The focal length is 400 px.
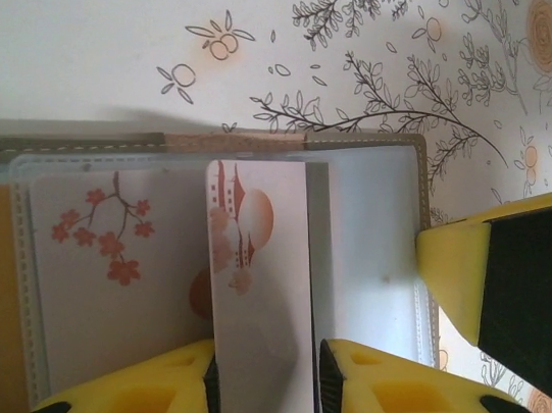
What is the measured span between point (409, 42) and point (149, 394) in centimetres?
14.3

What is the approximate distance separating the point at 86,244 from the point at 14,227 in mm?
13

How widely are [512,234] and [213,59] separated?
0.293 feet

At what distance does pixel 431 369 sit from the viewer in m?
0.073

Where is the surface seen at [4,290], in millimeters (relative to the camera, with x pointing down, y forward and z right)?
(16, 73, -52)

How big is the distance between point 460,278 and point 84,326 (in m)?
0.099

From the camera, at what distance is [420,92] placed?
0.502 ft

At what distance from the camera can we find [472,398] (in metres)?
0.063

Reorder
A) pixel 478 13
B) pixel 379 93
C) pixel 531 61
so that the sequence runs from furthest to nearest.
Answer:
1. pixel 531 61
2. pixel 478 13
3. pixel 379 93

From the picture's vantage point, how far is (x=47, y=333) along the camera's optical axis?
0.248 ft

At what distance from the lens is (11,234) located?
7.4cm

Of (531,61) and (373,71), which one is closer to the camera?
(373,71)

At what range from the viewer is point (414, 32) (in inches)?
5.92

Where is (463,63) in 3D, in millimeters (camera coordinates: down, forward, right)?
(-60, 169, 79)

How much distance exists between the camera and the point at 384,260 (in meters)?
0.135

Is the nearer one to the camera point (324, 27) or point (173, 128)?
point (173, 128)

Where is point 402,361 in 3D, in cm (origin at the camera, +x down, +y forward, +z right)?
(3.0, 7.6, 2.4)

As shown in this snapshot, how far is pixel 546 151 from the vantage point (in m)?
0.215

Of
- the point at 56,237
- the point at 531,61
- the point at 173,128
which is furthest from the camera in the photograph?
the point at 531,61

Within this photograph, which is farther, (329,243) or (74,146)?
(329,243)

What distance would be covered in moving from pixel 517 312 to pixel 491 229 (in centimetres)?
2.2

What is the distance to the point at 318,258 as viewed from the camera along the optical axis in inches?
4.54

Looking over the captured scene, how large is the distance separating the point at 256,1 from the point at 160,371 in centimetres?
9.7
